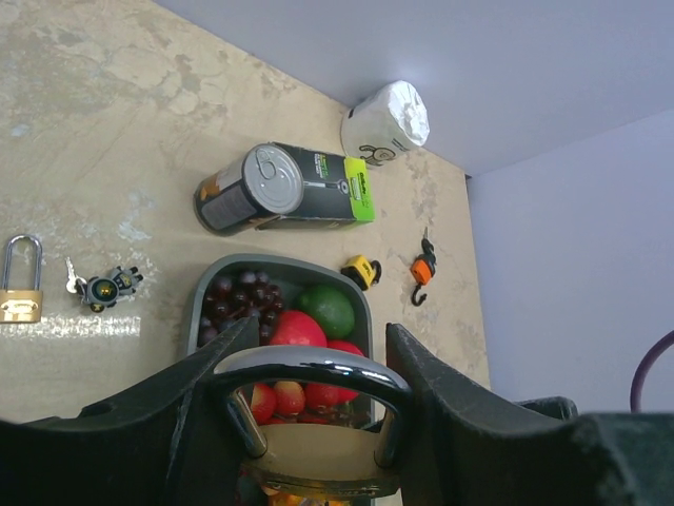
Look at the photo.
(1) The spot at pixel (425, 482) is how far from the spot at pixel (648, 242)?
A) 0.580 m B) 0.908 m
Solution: B)
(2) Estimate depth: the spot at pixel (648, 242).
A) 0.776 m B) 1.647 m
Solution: A)
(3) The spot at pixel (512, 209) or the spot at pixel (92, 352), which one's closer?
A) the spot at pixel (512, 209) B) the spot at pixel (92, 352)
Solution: B)
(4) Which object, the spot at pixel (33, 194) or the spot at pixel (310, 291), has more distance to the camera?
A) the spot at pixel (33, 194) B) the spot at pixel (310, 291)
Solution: B)
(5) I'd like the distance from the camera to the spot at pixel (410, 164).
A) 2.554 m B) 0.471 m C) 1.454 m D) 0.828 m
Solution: D)
